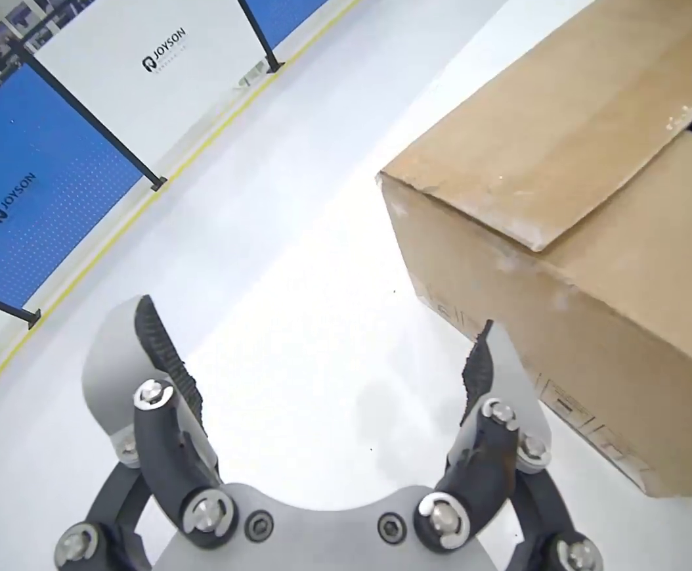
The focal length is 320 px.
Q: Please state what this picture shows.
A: The picture shows an open two-fingered robotic gripper above a pale floor, with a cardboard box to the right and blue and white partition panels in the background.
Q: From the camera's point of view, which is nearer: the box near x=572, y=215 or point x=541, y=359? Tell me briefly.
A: The box near x=572, y=215 sits closer.
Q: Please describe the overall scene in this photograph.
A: A grey and black gripper with two open fingers extends into view from the bottom edge, over a bright, pale floor. A closed brown cardboard box with printed markings stands on the right. At the upper left, blue and white panels bearing the name JOYSON stand behind a yellow line on the floor.
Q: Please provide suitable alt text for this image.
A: A robotic gripper beside a brown cardboard box on a white floor.
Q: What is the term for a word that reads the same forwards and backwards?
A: Such a word is called a palindrome.
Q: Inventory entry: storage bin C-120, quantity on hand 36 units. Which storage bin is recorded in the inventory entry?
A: Storage bin C-120
